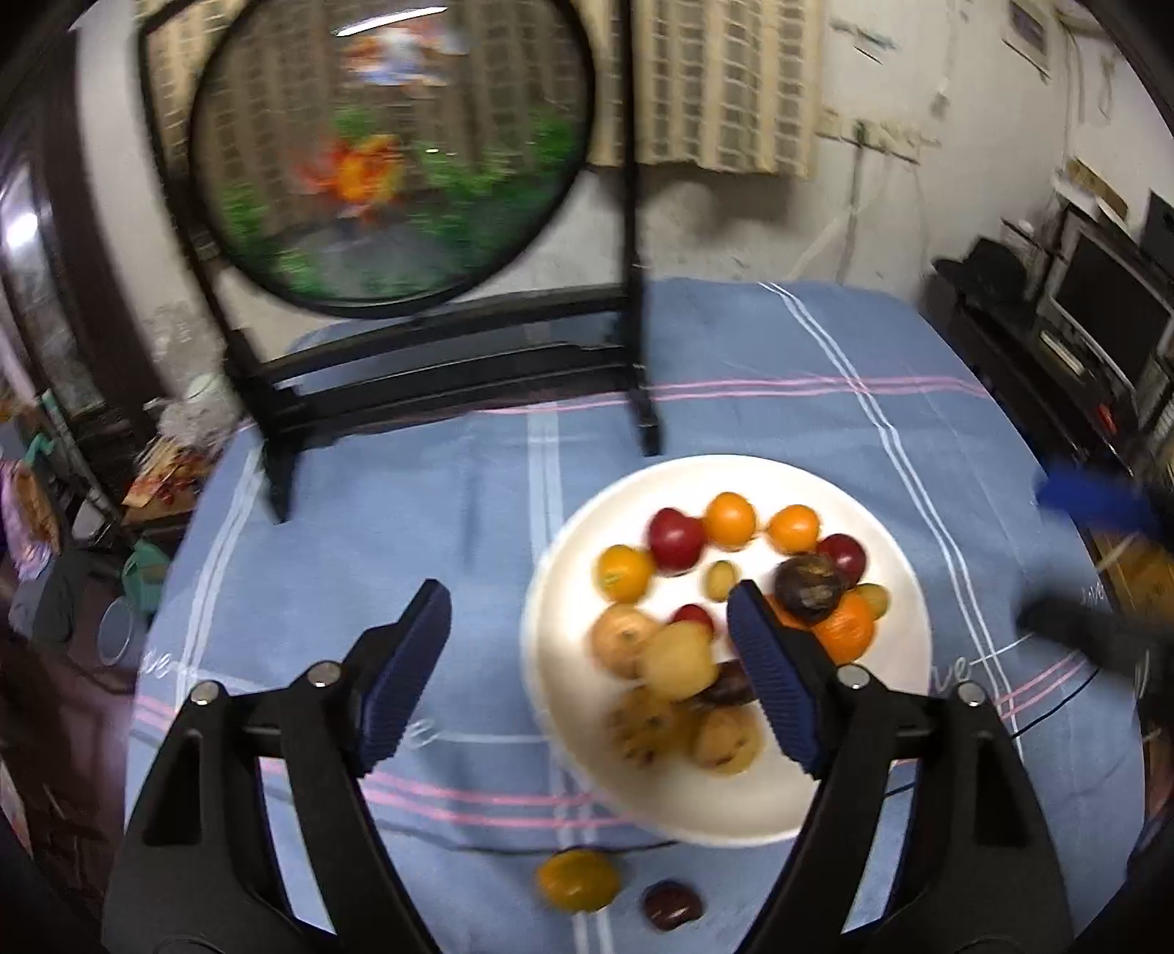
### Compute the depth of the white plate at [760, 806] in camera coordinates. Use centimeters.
That's 17.8 cm.

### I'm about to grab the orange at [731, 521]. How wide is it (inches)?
I'd estimate 1.4 in.

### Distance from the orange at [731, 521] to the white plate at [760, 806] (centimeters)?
That's roughly 18.0 cm.

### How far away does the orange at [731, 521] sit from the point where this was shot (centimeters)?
28.1 cm.

